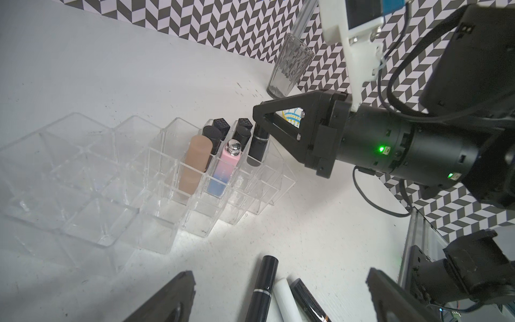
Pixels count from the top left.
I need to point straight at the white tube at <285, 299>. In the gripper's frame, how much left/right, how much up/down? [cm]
right 1.3 cm / down 12.0 cm
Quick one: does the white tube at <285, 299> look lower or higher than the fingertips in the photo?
lower
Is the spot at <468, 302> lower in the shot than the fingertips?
yes
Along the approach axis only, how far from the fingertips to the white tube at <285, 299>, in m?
0.058 m
